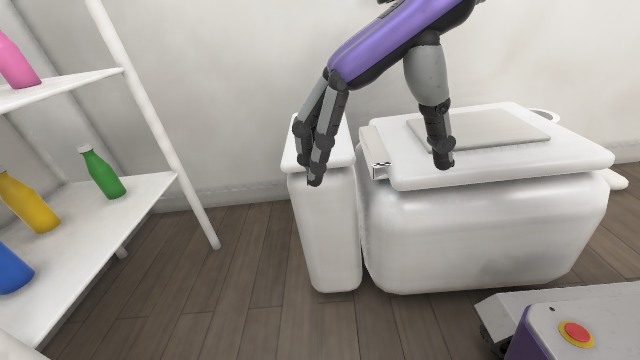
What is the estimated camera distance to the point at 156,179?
2.956ft

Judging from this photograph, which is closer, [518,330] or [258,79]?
[518,330]

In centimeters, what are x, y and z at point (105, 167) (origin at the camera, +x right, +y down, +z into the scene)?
(-64.3, -3.7, 78.5)

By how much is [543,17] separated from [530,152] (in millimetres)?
691

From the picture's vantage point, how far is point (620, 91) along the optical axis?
43.11 inches

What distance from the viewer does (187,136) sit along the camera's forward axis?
3.936 ft

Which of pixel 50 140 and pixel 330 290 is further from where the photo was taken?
pixel 50 140

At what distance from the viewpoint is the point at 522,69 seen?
1045 millimetres

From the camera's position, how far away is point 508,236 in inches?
25.61

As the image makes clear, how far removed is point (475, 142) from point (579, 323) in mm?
411

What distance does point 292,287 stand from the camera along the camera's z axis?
939mm

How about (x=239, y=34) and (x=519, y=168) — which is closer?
(x=519, y=168)

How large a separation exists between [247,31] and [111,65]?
1.853 ft

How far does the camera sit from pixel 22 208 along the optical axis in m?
0.68

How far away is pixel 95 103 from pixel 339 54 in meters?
1.27

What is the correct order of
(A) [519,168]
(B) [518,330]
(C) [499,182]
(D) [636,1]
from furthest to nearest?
1. (D) [636,1]
2. (C) [499,182]
3. (A) [519,168]
4. (B) [518,330]

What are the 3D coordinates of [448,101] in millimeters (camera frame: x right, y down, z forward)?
(165, -101, 336)

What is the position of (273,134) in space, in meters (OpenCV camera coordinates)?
(-0.212, -0.208, 1.196)

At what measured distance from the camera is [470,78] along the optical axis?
3.489 feet

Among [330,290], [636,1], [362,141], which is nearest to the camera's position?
[362,141]

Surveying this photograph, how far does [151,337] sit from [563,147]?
129.1cm

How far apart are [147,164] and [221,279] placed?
0.71 metres

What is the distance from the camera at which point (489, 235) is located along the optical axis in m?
0.65
